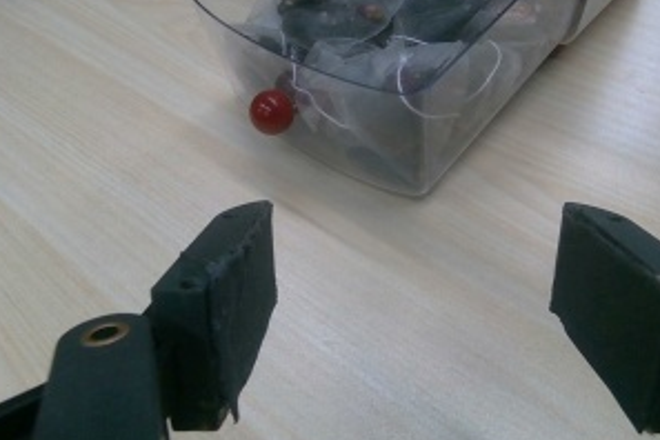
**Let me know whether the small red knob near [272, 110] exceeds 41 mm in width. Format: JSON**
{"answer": false}

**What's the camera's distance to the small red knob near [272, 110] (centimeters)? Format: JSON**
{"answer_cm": 18.4}

